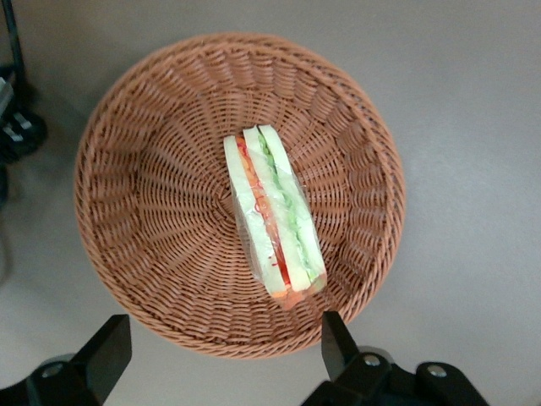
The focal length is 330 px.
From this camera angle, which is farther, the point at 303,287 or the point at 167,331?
the point at 167,331

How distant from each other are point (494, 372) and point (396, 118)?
304mm

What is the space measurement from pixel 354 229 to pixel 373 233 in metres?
0.03

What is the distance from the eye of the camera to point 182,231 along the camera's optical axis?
34.2cm

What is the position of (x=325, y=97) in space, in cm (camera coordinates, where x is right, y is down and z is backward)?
(4.5, -9.2, -27.6)

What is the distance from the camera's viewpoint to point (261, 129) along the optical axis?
289mm

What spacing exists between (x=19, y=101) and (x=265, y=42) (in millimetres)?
264

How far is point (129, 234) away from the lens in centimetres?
33.7

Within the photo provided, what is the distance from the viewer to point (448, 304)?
13.87 inches

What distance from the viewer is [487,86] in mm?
305

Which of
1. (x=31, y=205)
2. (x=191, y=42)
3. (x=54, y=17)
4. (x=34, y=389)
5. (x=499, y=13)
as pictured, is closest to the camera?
(x=34, y=389)

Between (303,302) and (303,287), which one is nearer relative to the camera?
(303,287)

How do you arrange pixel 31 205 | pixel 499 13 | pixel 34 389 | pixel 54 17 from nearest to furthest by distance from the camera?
pixel 34 389
pixel 499 13
pixel 54 17
pixel 31 205

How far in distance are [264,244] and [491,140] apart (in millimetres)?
250

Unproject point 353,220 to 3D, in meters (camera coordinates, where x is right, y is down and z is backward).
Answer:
(0.080, 0.013, -0.325)

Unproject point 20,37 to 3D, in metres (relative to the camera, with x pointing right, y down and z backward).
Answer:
(-0.247, -0.166, -0.320)

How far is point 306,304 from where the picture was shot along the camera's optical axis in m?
0.33

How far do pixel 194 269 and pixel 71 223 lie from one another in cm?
14.7

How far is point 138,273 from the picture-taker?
0.34 meters

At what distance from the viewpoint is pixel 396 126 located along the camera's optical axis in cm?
31.7

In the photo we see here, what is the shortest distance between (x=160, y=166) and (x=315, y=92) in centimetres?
16.6

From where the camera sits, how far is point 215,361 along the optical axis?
38.4 cm

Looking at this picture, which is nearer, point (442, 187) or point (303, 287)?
point (303, 287)
